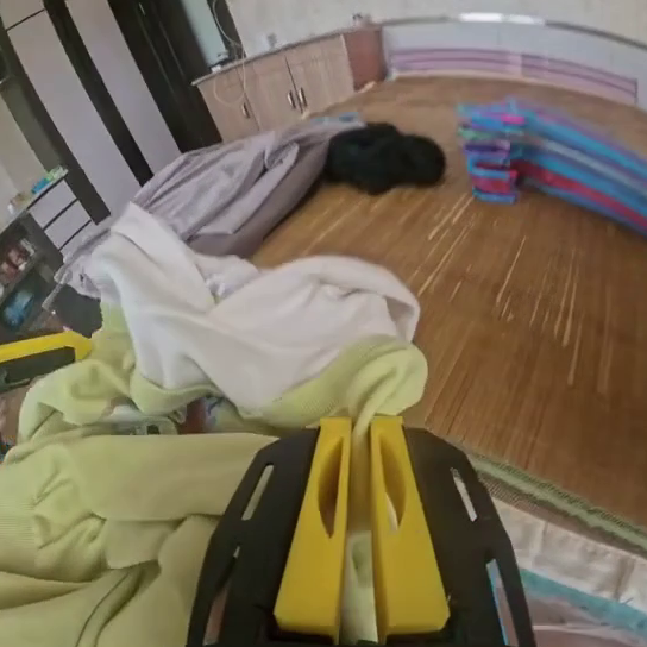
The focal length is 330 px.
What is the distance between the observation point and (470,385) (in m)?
0.306

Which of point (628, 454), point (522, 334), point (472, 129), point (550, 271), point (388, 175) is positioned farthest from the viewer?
point (388, 175)

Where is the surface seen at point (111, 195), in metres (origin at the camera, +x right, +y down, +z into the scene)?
(-2.269, -1.508, 3.208)

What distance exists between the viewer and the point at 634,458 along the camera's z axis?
0.208 meters

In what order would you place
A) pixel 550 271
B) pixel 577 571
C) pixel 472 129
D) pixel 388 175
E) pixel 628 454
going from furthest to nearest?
pixel 388 175 > pixel 472 129 > pixel 550 271 > pixel 628 454 > pixel 577 571

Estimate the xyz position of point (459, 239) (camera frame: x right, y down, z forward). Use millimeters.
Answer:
(202, -137, 487)

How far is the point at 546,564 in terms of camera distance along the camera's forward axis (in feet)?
0.585

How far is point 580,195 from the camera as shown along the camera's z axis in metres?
0.497

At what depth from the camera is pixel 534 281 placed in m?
0.393

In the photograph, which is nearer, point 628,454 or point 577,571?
point 577,571

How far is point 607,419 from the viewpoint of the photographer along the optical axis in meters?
0.243

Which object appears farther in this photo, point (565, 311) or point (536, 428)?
point (565, 311)

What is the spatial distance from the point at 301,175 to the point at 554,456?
689mm

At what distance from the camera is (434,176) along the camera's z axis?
63.0cm

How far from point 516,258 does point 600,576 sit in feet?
1.338

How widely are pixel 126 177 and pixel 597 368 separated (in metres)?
4.245

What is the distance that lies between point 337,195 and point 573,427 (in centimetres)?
60.9

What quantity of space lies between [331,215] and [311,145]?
0.236 m

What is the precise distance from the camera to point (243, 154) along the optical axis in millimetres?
1005

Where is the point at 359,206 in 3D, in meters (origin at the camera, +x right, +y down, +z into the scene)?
(0.064, -0.227, 0.635)

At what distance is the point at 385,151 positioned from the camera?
640 mm

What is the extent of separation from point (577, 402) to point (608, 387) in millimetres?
48

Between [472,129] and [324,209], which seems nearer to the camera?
[472,129]
